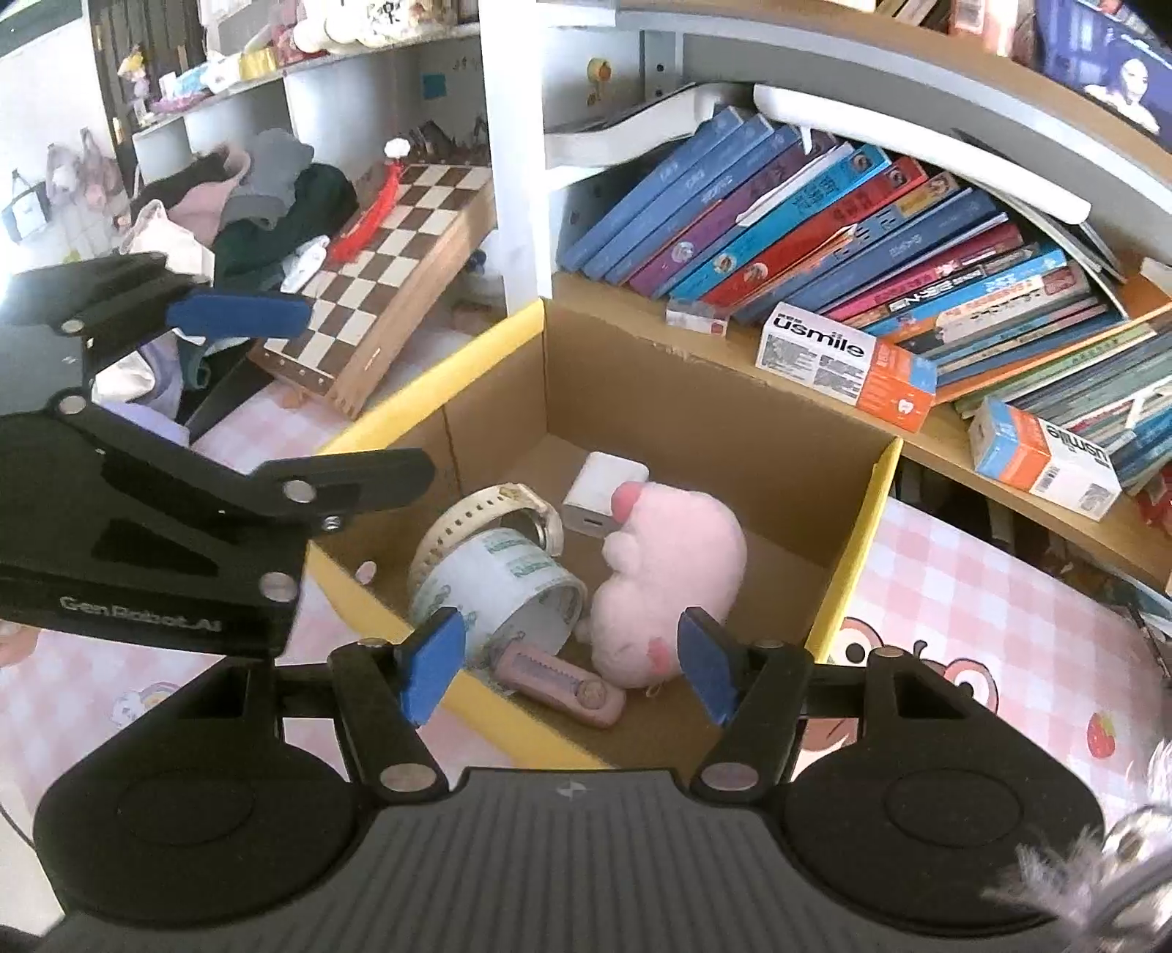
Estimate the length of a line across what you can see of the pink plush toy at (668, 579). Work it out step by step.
Real size ≈ 10.3 cm
Endpoints: (646, 691), (687, 489)
Size in the image = √((687 − 646)² + (691 − 489)²) = 206 px
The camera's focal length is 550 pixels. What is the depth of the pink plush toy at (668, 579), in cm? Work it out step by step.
Distance from the camera = focal length × real size ÷ size in the image = 550 × 10.3 ÷ 206 = 27.5 cm
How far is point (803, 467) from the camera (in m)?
0.291
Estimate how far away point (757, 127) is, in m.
0.335
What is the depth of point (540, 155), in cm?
36.8
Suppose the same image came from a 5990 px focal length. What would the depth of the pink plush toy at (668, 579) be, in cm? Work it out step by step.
Distance from the camera = focal length × real size ÷ size in the image = 5990 × 10.3 ÷ 206 = 299.5 cm
